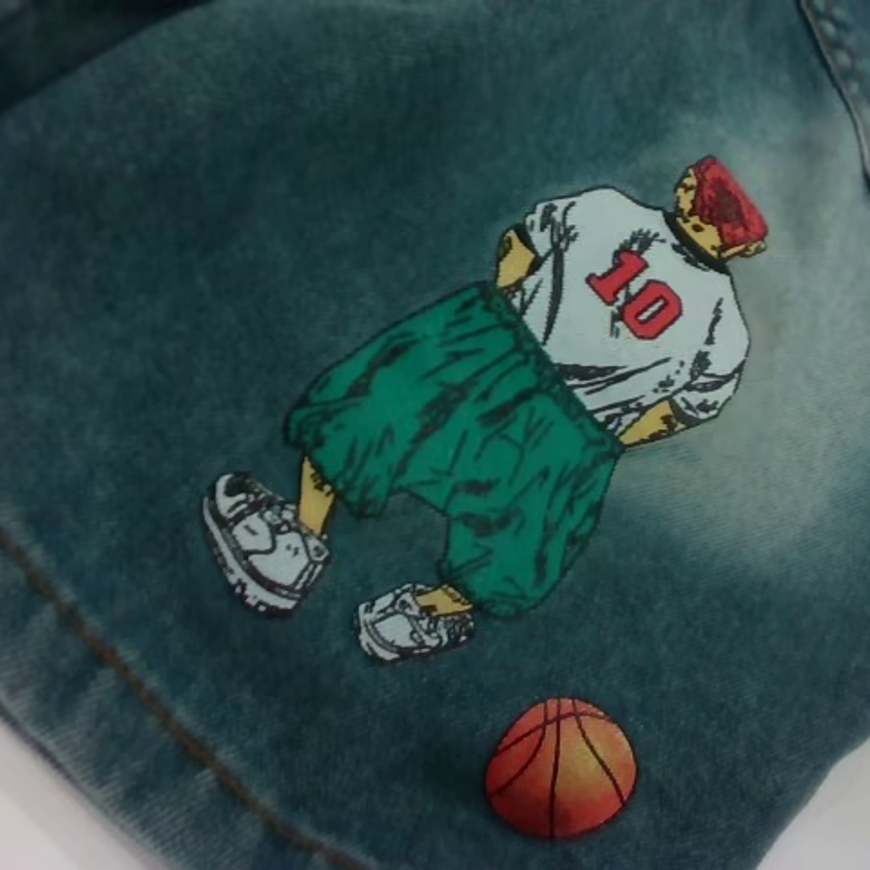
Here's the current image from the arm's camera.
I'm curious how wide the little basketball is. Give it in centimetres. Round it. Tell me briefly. Just about 3 cm.
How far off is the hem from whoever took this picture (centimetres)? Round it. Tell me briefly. Approximately 17 cm.
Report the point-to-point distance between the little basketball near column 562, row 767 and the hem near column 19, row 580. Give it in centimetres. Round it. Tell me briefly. Somewhere around 10 cm.
